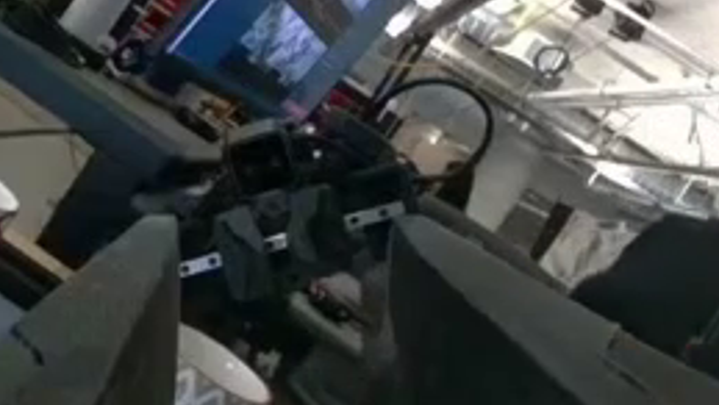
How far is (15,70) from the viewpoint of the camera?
106.4cm

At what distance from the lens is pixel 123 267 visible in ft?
0.283

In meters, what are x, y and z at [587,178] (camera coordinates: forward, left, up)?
(5.116, -1.189, 0.143)

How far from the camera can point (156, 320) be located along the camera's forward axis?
85 mm

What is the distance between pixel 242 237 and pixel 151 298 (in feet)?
1.617

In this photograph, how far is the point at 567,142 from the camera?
5.134 meters

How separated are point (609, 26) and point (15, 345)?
5.177 metres

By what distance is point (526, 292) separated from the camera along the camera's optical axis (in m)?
0.089

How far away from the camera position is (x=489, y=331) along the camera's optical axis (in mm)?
81

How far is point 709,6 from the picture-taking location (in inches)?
192.81

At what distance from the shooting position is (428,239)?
0.332ft

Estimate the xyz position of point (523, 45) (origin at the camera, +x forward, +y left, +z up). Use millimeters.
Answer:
(5039, -867, 861)

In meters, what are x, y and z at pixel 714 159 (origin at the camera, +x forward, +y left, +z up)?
(5.111, -1.835, 0.247)

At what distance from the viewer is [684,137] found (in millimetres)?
5143
